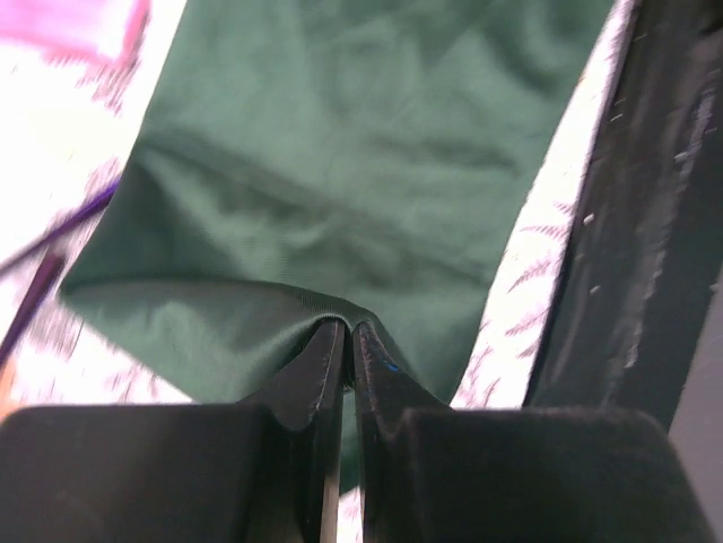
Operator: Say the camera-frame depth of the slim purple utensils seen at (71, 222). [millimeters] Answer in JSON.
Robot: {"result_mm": 260}
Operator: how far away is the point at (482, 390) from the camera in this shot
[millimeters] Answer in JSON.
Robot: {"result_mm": 313}
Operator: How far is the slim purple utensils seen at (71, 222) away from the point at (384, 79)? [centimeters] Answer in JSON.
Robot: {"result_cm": 20.7}
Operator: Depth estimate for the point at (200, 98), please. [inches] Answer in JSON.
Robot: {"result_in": 10.3}
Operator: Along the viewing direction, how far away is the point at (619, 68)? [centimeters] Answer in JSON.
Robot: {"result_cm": 29.8}
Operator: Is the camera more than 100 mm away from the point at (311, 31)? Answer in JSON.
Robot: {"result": true}
